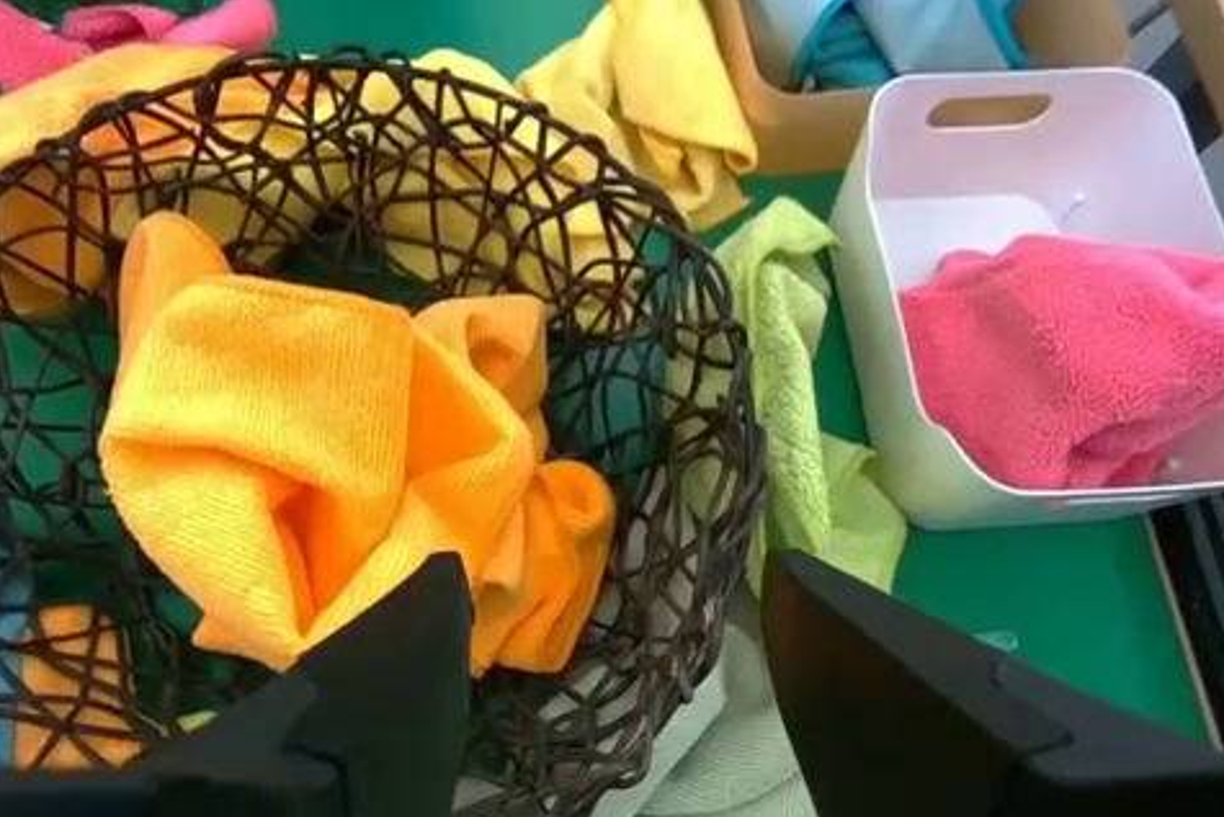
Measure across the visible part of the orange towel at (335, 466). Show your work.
Physical span ≈ 18.1 cm
Opposite edges: (109, 414), (609, 530)
Span in the image = √((609 - 109)² + (530 - 414)²) = 513 px
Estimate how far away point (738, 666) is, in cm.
32.2
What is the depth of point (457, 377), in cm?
27.8
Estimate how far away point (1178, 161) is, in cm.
36.4
